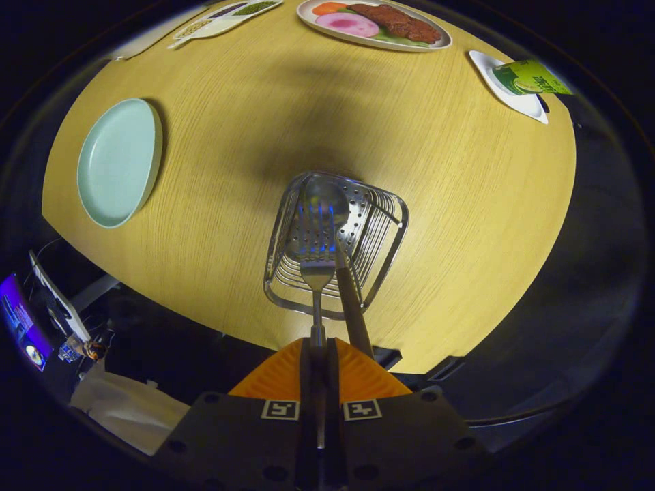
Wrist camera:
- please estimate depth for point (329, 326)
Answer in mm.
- 284 millimeters
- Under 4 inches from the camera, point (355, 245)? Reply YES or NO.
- NO
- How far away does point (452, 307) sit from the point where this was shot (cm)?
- 27.1 centimeters
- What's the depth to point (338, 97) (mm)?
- 180 millimeters
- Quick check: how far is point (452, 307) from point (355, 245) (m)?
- 0.182 meters
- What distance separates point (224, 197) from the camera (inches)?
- 8.7 inches
